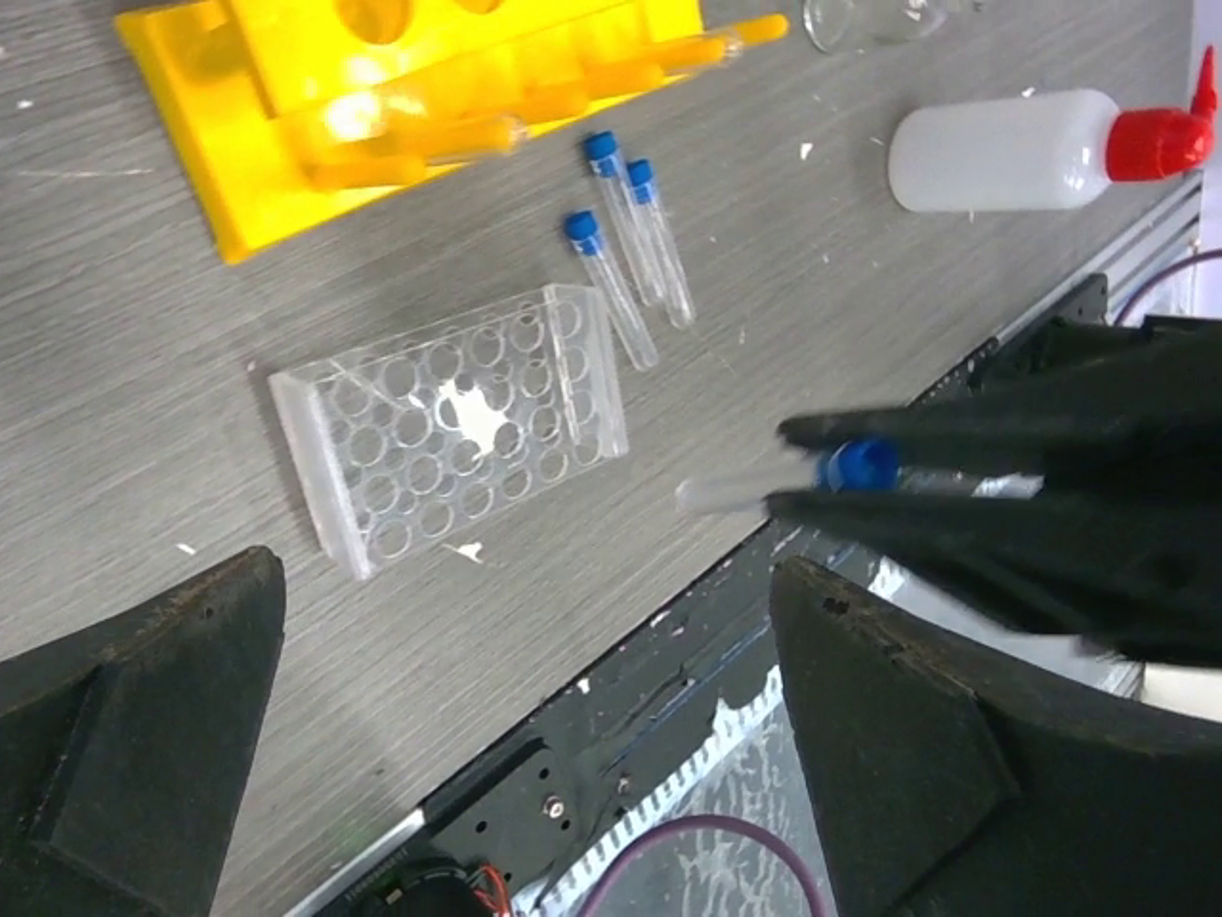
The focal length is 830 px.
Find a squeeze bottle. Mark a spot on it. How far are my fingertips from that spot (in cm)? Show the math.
Where the fingertips would meet: at (524, 563), depth ≈ 14.9 cm
Squeeze bottle: at (1007, 153), depth ≈ 43.4 cm
Ahead = object depth - fingertip depth = 43.4 - 14.9 = 28.5 cm
Right of the fingertips ≈ 25.2 cm
Down from the fingertips ≈ -18.2 cm
Distance = sqrt(ahead^2 + right^2 + down^2) = sqrt(28.5^2 + 25.2^2 + (-18.2)^2) = 42.2 cm
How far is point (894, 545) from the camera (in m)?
0.202
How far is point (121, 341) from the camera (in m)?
0.269
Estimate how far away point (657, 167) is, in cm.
38.6
